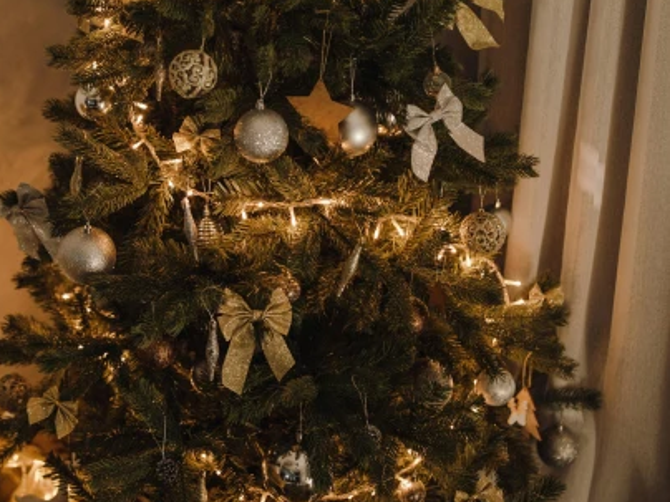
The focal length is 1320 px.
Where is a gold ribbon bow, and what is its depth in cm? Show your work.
Pixel: (246, 337)
Endpoints: (239, 391), (274, 290)
Apparent size = √((274 - 239)² + (391 - 290)²) = 107 px
Actual size ≈ 14.3 cm
Distance from the camera = focal length · actual size / apparent size = 1320 · 14.3 / 107 = 176.4 cm
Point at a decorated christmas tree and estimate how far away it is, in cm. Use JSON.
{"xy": [277, 126], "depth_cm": 172.0}
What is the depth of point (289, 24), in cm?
176.5
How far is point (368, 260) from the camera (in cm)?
184.2
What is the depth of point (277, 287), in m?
1.809
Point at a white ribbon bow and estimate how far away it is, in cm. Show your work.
Pixel: (430, 138)
Endpoints: (412, 169), (461, 101)
Apparent size = √((461 - 412)² + (169 - 101)²) = 84 px
Actual size ≈ 11.3 cm
Distance from the camera = focal length · actual size / apparent size = 1320 · 11.3 / 84 = 177.6 cm
